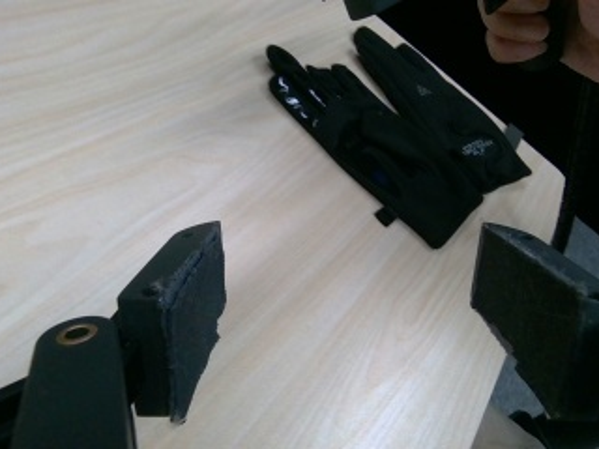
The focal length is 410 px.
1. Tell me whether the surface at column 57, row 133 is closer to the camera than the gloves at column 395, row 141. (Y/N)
Y
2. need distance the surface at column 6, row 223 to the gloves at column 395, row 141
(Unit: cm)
Estimated: 27cm.
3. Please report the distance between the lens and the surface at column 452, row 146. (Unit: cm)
37cm or so.
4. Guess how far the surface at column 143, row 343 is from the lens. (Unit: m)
It's roughly 0.07m from the lens.
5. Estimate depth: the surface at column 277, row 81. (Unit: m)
It's roughly 0.33m from the lens.
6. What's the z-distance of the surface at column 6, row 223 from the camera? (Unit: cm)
About 21cm.
